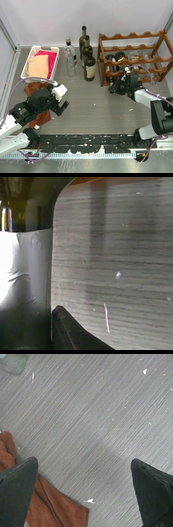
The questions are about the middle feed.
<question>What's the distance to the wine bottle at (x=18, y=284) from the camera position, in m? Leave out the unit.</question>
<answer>0.107</answer>
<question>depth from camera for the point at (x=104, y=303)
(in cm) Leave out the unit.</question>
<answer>16.8</answer>
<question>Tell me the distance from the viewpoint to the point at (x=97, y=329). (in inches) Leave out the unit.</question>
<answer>6.8</answer>
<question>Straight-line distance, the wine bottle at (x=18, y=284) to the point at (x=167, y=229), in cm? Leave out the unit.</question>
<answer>7.8</answer>
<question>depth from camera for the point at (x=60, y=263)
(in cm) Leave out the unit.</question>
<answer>17.4</answer>
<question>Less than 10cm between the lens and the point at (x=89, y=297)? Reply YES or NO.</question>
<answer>NO</answer>
